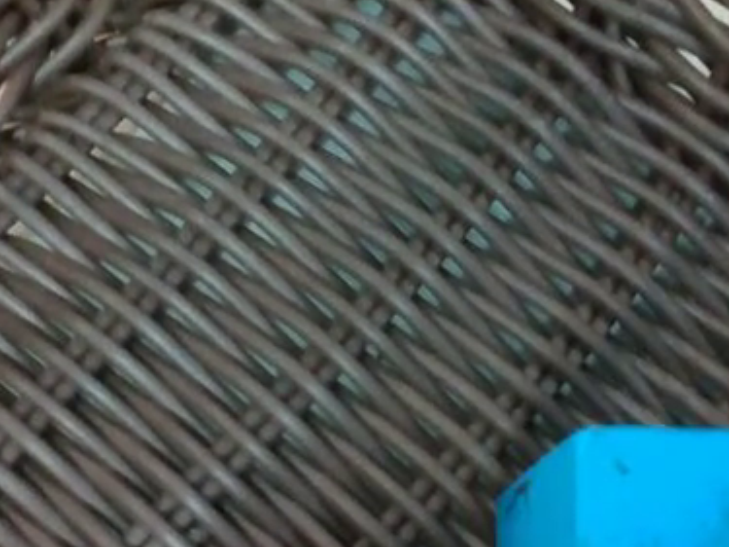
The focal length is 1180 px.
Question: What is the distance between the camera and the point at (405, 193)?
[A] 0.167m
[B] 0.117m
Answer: [A]

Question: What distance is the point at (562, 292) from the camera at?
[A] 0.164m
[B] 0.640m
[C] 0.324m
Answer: [A]

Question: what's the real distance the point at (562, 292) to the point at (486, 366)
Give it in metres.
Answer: 0.016m

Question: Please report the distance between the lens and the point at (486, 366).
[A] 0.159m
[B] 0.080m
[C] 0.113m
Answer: [A]

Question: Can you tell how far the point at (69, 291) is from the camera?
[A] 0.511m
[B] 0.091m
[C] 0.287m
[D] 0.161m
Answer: [D]

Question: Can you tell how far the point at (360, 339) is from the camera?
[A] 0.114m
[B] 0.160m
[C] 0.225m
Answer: [B]

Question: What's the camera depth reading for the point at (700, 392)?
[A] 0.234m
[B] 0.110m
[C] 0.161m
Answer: [C]

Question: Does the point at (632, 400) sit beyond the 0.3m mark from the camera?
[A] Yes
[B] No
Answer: [B]

